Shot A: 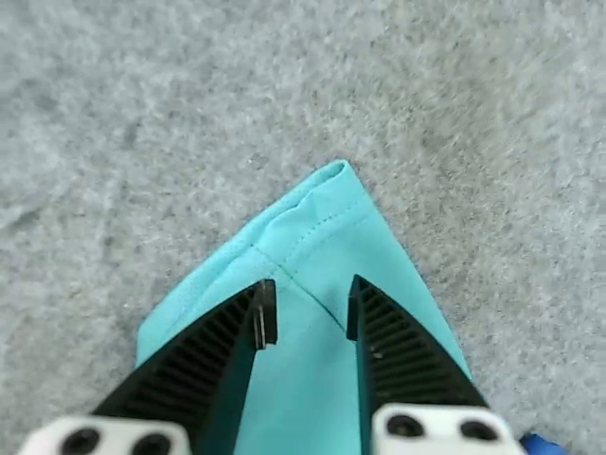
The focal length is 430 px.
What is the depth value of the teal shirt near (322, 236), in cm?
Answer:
14.0 centimetres
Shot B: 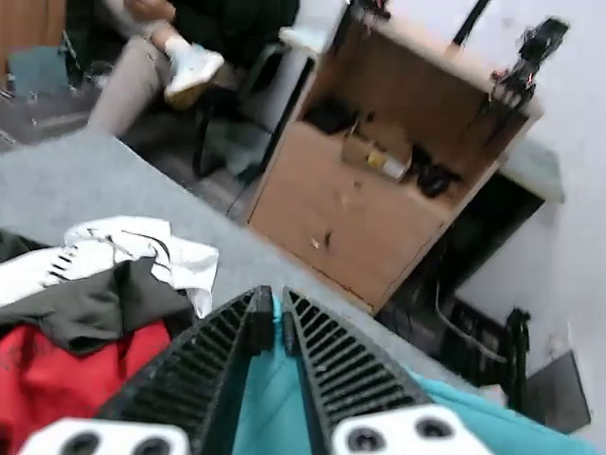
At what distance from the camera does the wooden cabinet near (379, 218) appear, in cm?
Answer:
112.0 centimetres
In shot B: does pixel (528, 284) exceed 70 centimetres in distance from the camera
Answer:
Yes
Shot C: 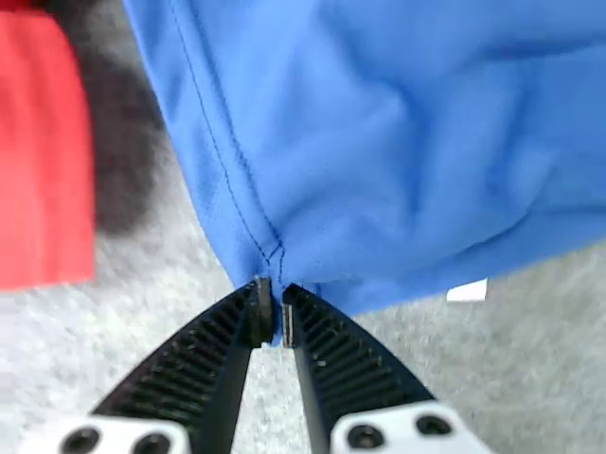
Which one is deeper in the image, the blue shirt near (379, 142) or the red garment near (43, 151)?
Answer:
The blue shirt
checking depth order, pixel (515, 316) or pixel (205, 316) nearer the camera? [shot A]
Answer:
Pixel (205, 316)
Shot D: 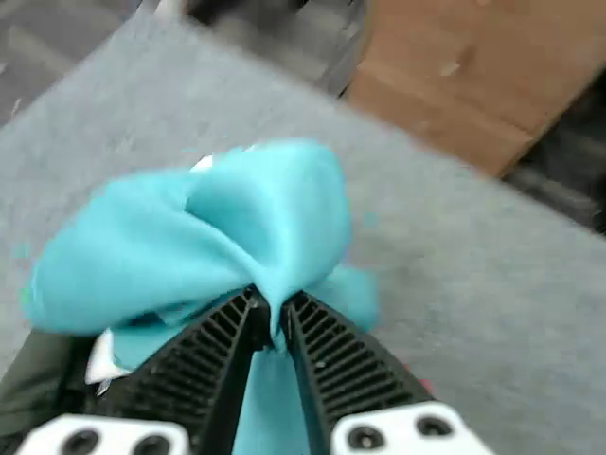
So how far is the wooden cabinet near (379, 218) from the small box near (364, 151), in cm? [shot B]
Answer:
18.4 centimetres
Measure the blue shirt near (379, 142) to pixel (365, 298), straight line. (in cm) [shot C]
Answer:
5.6 centimetres
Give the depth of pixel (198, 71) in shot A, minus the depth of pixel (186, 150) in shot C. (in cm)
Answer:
-2.2 centimetres
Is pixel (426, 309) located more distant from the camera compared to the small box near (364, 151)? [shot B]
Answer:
Yes
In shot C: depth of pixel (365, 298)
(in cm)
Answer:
15.6 centimetres
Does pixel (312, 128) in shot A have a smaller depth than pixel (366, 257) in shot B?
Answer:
Yes
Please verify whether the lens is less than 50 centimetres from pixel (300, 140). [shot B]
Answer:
No
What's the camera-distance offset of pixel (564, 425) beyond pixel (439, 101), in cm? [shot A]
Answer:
6.3 centimetres
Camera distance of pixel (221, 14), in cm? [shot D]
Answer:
145.7 centimetres
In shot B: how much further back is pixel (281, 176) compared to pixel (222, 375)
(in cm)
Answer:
108.5 centimetres
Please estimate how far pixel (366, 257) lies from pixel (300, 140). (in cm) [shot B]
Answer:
37.1 centimetres
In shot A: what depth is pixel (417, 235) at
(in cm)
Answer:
15.6 centimetres
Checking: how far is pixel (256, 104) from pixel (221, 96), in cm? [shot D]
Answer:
4.0 centimetres
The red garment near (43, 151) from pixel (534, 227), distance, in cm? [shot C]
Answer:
15.6 centimetres
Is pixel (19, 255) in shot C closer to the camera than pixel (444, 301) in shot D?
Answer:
Yes
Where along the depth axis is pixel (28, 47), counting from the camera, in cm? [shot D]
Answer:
139.3 centimetres
